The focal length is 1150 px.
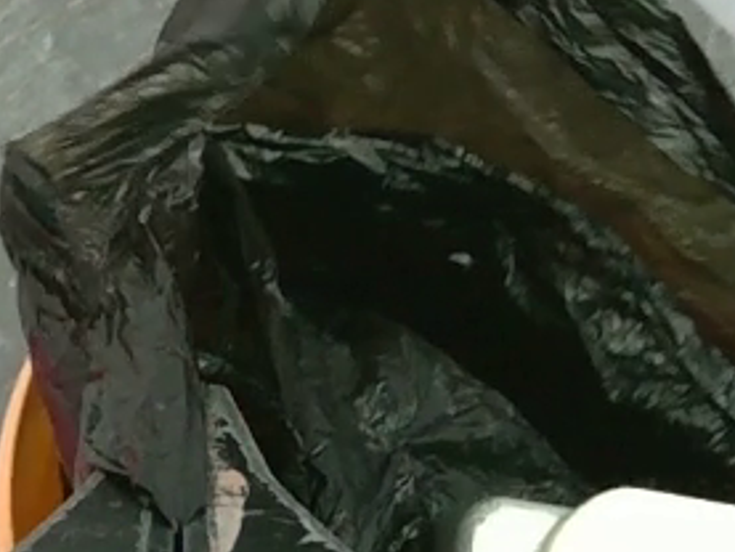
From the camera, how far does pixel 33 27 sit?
66.1 centimetres

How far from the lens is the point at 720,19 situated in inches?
32.64

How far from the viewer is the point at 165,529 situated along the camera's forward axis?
0.10 m

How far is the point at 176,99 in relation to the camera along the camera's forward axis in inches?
6.14

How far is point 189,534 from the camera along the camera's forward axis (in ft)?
0.31

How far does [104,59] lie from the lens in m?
0.66

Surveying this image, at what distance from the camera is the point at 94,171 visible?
14.4 centimetres
